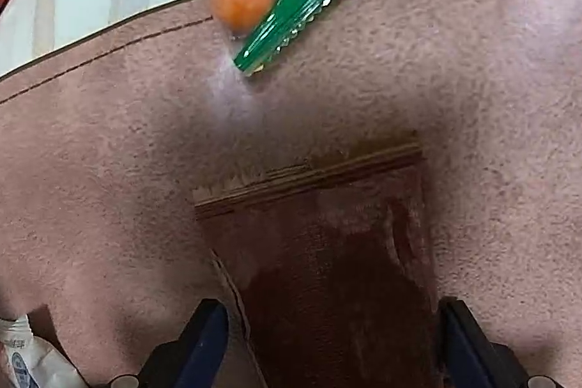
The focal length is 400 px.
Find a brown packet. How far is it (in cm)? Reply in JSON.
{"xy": [341, 289], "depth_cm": 11.1}
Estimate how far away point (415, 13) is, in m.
0.09
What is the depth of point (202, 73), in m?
0.11
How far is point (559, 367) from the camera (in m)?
0.11
